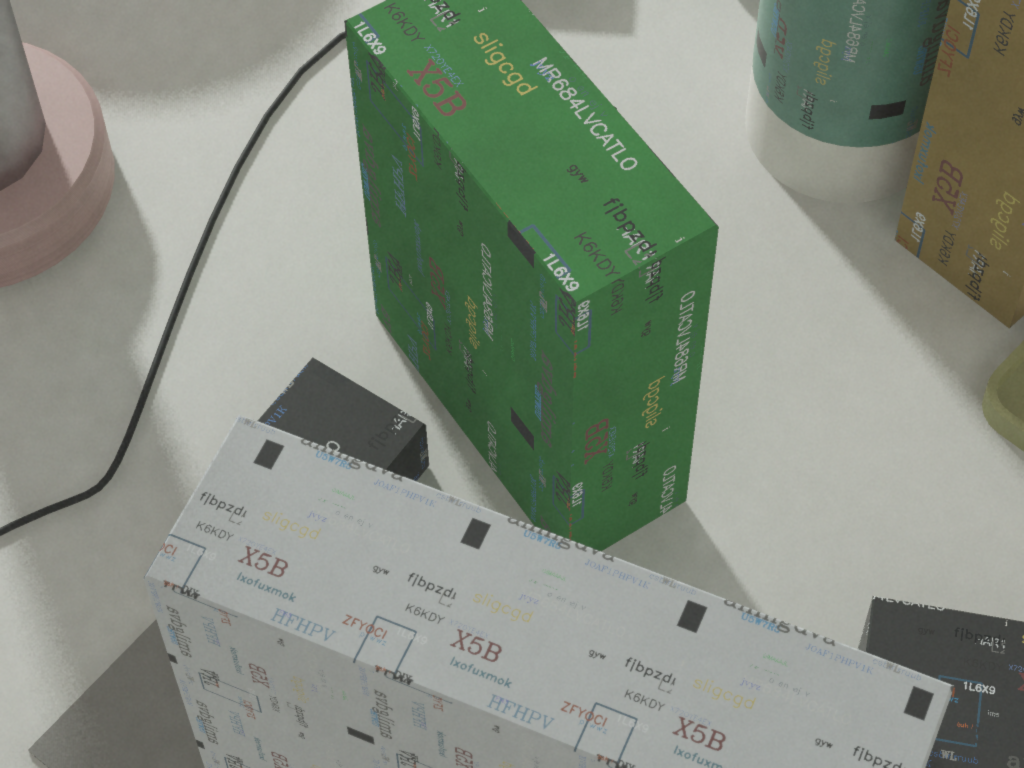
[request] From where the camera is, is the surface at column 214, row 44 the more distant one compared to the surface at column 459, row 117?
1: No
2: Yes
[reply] 2
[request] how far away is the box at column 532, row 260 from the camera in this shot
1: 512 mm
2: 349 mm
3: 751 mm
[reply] 3
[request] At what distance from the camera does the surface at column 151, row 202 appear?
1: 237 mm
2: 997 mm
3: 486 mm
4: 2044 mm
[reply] 2
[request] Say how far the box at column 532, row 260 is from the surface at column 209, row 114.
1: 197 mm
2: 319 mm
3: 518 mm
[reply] 2
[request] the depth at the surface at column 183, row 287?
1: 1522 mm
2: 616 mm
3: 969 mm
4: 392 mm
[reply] 3
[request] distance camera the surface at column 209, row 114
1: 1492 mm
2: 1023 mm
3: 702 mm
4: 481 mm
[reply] 2
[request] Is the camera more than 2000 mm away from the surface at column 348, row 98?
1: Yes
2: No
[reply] 2
